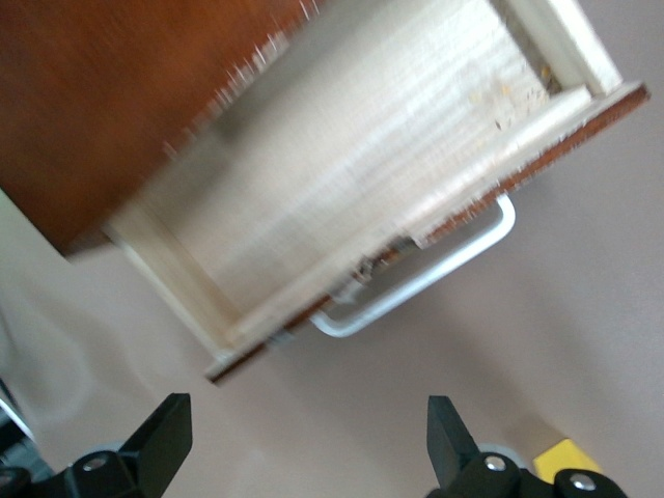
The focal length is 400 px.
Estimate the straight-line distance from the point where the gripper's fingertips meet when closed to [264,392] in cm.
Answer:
38.5

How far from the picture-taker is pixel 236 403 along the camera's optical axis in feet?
1.754

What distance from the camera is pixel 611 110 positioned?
20.8 centimetres

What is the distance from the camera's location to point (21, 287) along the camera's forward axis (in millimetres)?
551

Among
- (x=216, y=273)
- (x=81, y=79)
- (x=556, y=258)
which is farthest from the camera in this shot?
(x=556, y=258)

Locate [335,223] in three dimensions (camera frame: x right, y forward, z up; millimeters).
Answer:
(0, 318, 24)

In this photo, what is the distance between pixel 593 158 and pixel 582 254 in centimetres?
9.5

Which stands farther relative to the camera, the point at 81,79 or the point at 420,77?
the point at 420,77

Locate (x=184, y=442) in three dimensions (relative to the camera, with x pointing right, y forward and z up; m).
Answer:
(-0.054, 0.144, -0.068)

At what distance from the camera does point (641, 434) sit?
1.434 ft

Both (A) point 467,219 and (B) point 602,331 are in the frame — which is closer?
(A) point 467,219

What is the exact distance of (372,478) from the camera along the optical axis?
0.524 meters

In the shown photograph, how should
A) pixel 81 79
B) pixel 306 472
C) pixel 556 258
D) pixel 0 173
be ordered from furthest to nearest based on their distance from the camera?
pixel 306 472
pixel 556 258
pixel 0 173
pixel 81 79

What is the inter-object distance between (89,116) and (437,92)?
0.734 feet

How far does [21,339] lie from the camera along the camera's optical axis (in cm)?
57.9

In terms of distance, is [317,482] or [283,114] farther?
[317,482]

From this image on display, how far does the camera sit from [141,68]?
0.221 m

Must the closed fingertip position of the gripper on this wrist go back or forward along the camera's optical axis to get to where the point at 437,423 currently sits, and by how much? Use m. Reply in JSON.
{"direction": "back", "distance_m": 0.031}

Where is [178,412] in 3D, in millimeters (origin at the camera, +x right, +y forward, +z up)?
(-54, 139, -55)

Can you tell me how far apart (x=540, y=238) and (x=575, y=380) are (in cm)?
16.7

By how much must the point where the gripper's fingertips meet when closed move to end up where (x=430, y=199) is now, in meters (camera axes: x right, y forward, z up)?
(0.074, 0.104, 0.098)

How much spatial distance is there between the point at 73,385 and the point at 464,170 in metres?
0.621

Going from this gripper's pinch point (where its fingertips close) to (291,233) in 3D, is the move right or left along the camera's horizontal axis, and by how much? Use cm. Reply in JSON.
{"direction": "left", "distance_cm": 2.5}

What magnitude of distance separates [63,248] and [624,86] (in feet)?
1.154

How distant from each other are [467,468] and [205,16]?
9.04 inches

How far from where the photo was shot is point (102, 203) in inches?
9.93

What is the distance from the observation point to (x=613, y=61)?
0.354 meters
